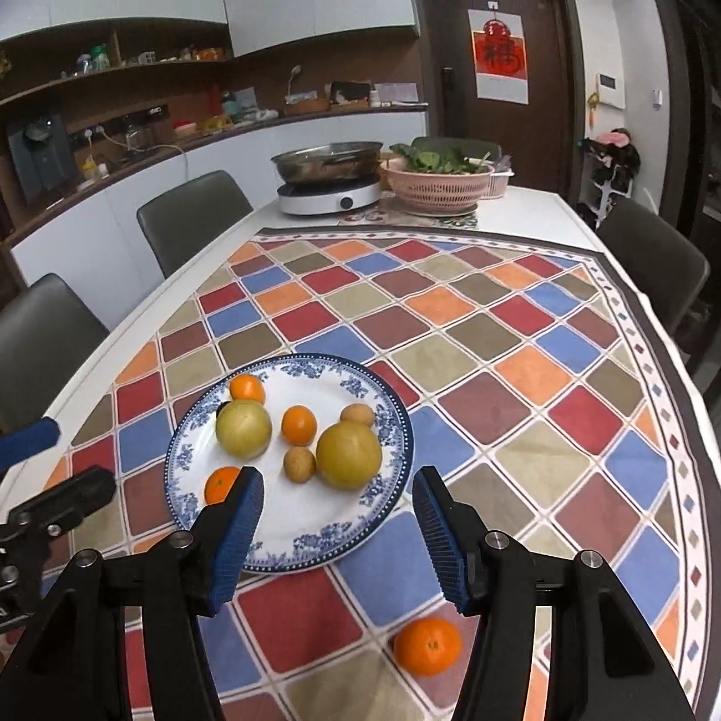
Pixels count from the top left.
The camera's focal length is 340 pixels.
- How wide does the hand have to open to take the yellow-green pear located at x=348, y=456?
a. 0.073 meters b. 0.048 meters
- b.
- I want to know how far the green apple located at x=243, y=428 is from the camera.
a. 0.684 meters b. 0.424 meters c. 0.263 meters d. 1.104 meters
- c.
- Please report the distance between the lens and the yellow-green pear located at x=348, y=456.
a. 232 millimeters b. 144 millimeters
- a.
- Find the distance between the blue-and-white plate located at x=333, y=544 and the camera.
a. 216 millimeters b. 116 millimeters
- a.
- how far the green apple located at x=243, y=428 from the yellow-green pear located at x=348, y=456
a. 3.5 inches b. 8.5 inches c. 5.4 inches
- a.
